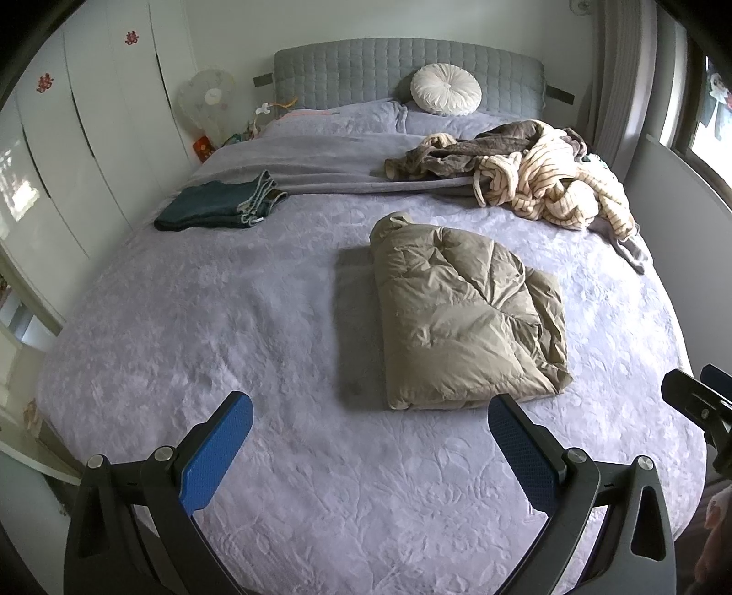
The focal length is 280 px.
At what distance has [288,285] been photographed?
548mm

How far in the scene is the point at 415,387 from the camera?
342 millimetres

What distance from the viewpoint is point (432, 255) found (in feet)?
1.469

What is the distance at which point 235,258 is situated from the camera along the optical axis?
0.613 meters

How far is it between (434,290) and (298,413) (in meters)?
0.271

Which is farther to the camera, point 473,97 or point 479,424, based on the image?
point 473,97

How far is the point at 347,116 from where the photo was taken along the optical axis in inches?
43.71

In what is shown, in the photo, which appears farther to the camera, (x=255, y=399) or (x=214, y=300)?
(x=214, y=300)

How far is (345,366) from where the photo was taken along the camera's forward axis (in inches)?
17.15

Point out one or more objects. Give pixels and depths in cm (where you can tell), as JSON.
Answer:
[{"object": "bed", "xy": [229, 321], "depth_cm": 49.6}, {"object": "round white cushion", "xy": [446, 89], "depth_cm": 103.7}, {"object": "curtain", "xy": [618, 69]}, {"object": "fan", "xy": [206, 103], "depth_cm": 121.7}]

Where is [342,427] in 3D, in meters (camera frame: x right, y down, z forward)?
(-0.033, 0.163, 0.375)

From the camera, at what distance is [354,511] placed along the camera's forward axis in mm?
299

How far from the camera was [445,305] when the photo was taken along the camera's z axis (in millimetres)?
383

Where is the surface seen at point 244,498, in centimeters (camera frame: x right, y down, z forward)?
(-17.1, 26.3, 30.8)

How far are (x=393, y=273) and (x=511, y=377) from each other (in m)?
0.243

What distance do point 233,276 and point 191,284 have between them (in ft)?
0.379

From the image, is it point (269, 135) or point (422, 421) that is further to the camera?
point (269, 135)

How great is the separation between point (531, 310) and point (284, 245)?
0.534m
